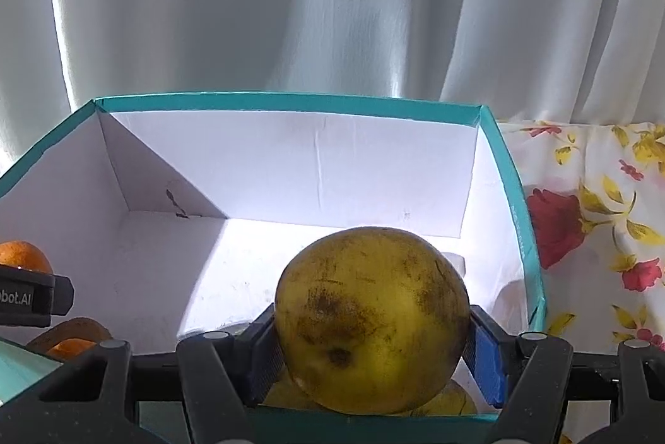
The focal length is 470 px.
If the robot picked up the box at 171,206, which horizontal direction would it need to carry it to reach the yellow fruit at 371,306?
right
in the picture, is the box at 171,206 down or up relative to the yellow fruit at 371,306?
up
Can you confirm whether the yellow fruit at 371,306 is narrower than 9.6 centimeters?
Yes
